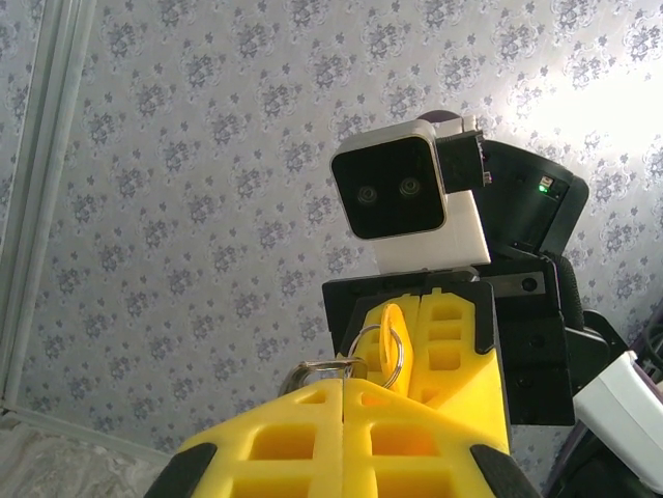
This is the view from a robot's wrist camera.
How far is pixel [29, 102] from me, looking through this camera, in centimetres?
56.2 cm.
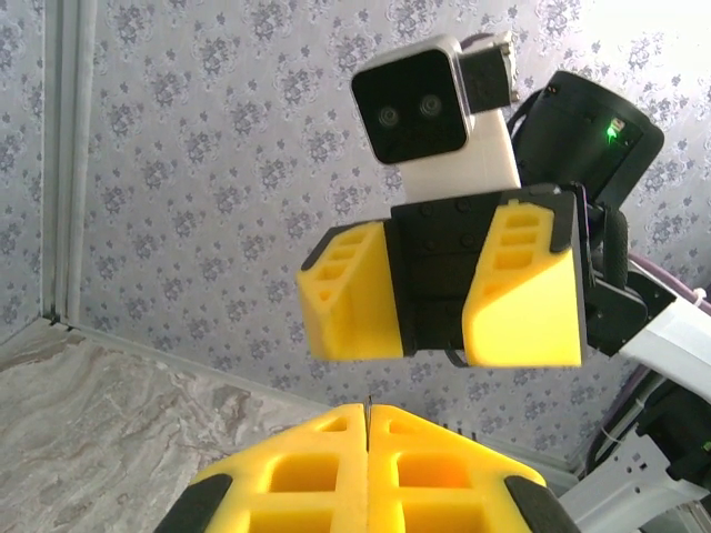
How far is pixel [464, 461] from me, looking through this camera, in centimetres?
6.8 cm.
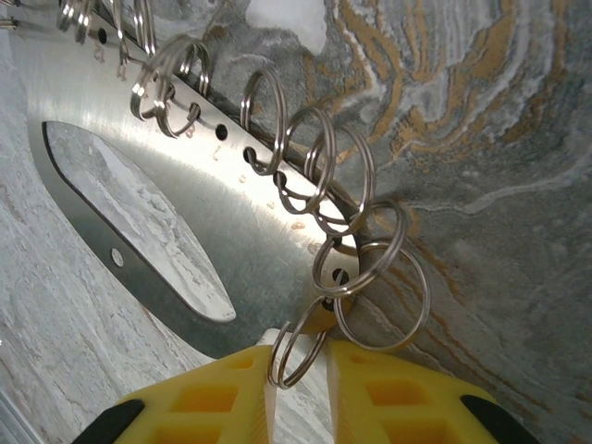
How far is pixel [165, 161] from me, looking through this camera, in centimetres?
10.6 cm.
